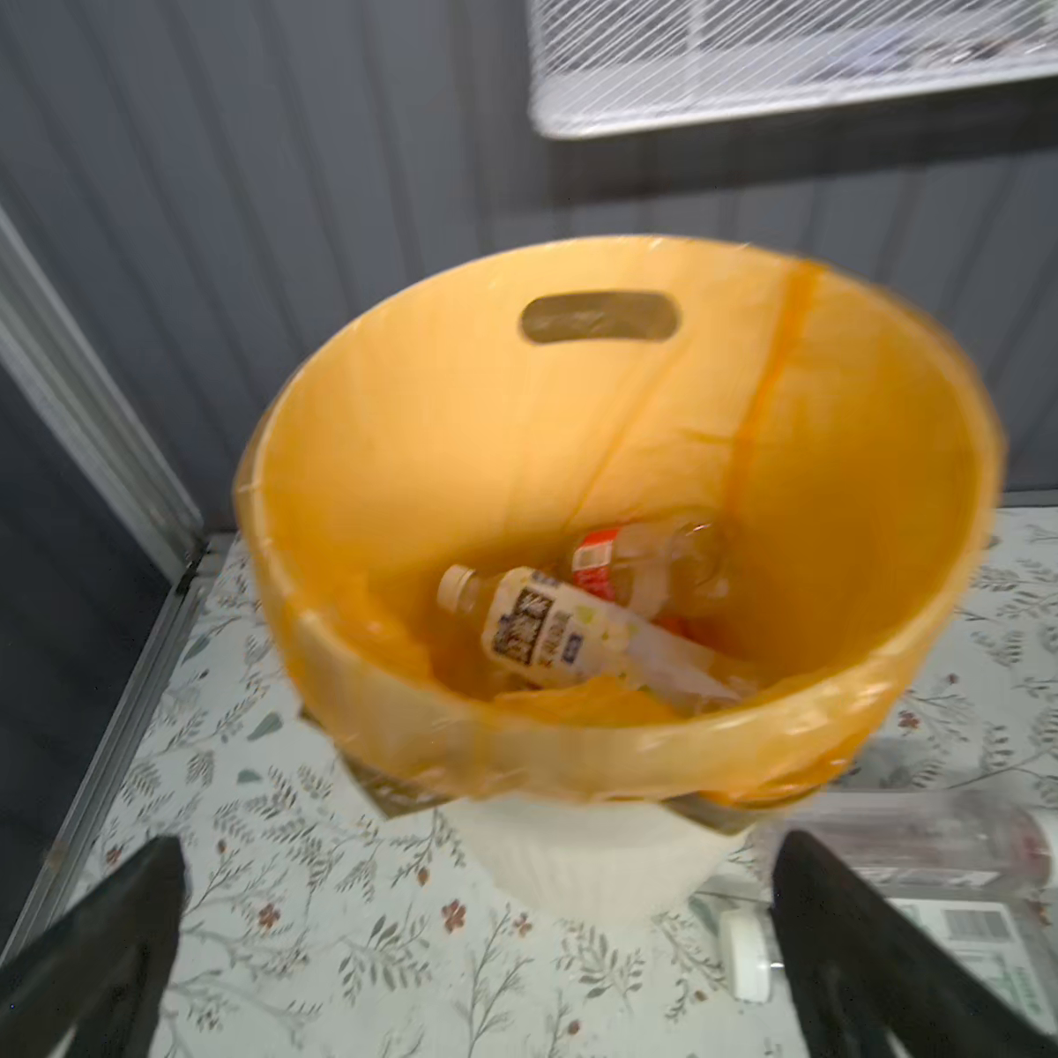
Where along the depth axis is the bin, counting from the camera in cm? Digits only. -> 36.4
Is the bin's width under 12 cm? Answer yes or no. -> No
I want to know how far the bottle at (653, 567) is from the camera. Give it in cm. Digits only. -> 38.0
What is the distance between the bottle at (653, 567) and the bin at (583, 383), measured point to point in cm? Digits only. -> 11.8
